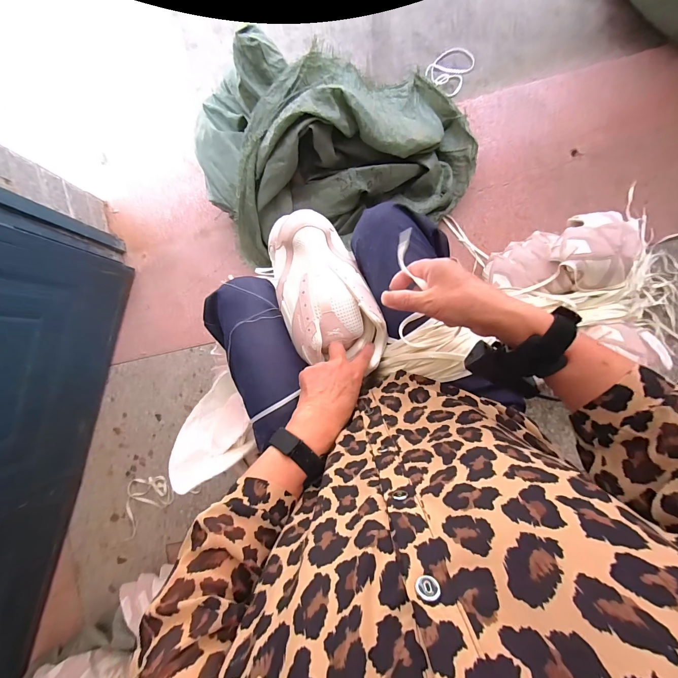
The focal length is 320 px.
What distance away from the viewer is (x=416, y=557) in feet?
0.591

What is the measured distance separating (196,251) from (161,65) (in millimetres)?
696

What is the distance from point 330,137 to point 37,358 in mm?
825

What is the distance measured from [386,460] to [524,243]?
71.0 cm

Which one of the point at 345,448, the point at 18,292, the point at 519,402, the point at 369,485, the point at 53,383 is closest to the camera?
the point at 369,485

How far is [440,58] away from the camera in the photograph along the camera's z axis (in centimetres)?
91.9

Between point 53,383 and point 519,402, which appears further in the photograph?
point 53,383

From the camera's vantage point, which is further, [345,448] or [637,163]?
[637,163]

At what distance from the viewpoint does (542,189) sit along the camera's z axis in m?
0.871

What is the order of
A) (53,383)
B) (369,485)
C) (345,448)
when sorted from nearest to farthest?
(369,485)
(345,448)
(53,383)

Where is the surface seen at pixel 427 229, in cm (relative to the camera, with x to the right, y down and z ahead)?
(13.0, -16.1, 47.0)

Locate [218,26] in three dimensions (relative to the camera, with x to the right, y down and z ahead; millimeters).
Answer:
(-399, -1034, 1057)

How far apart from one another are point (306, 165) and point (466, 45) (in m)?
0.645

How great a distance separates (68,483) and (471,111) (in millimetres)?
1550

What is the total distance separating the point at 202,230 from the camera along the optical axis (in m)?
0.955

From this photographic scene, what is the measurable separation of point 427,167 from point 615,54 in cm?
66.7

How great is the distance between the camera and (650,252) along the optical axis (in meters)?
0.840

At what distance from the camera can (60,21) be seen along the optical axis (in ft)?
3.725

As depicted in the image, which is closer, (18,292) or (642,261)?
(18,292)

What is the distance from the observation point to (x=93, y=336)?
0.874 metres

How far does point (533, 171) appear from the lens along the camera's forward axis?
0.874 m

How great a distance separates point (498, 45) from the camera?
90.1 centimetres

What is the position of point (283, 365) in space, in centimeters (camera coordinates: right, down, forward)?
(-8.0, 3.8, 46.0)
